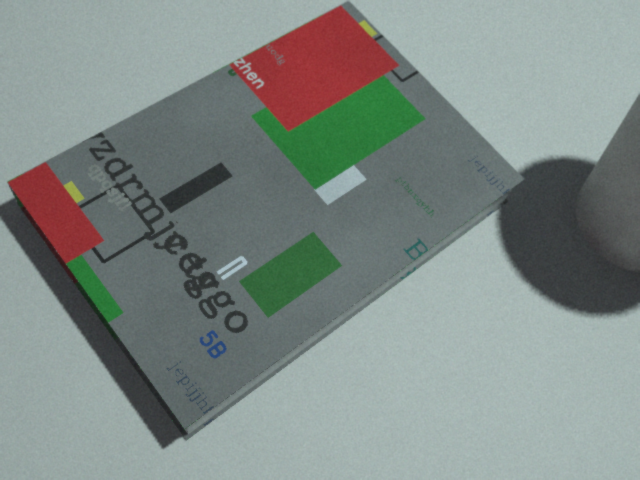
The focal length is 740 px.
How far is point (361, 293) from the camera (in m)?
0.325
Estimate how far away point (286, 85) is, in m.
0.370
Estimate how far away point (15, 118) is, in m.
0.368
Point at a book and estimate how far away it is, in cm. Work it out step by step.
Pixel: (262, 208)
Edges: (189, 85), (357, 312)
Span in pixels = √((357 − 189)² + (312 − 85)²) = 282 px
Actual span ≈ 13.8 cm
Distance = focal length × actual span ÷ span in pixels = 740 × 13.8 ÷ 282 = 36.2 cm
